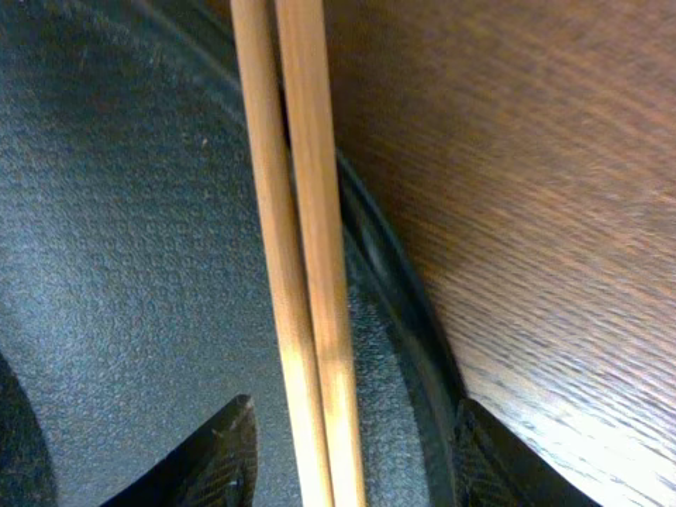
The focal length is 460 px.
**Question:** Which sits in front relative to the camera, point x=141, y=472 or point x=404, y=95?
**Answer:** Of point x=141, y=472 and point x=404, y=95, the shallower in depth is point x=404, y=95.

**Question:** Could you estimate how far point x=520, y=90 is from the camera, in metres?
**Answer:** From the look of it, point x=520, y=90 is 0.106 m from the camera.

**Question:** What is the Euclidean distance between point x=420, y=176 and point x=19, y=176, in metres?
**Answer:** Taking depth into account, point x=420, y=176 and point x=19, y=176 are 0.115 m apart.

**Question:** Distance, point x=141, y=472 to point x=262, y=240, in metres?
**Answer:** The 3D distance between point x=141, y=472 and point x=262, y=240 comes to 0.089 m.

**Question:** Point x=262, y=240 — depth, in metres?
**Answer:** Along the camera's viewing axis, point x=262, y=240 is 0.123 m out.

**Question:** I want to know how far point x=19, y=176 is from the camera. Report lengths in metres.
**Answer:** The range from the camera to point x=19, y=176 is 0.134 m.

